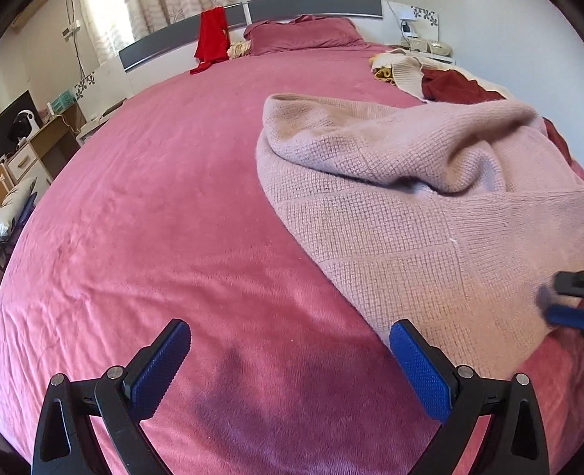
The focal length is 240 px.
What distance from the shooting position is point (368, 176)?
0.186m

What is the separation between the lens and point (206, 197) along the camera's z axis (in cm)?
25.3

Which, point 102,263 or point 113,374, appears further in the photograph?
point 102,263

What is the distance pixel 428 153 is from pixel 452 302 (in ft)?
0.395

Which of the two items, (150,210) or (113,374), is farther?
(150,210)

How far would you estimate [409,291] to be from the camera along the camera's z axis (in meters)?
0.144

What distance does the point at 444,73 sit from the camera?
1.173 feet

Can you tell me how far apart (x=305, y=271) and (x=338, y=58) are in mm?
898

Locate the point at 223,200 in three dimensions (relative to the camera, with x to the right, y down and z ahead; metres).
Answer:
(-0.072, -0.039, 0.245)

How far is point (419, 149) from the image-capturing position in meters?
0.172

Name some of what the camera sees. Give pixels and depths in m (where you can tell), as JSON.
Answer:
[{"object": "pink pillow", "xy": [305, 34]}, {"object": "pink bedspread", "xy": [172, 219], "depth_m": 0.239}, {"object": "dark red garment", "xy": [457, 87], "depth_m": 0.342}, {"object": "pale pink knitted sweater", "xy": [406, 204], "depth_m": 0.177}, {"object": "grey headboard", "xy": [312, 5]}, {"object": "cream knit", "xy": [402, 69], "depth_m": 0.421}]

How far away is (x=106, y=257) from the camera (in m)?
0.220

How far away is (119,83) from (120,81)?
18 millimetres

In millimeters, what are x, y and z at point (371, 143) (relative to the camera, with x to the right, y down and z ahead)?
(70, -83, 193)

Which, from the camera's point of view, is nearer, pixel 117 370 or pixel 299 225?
pixel 117 370

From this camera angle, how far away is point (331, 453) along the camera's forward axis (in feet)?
0.321

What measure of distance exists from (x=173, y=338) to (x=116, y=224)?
0.247m

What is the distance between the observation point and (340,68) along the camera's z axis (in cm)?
58.6
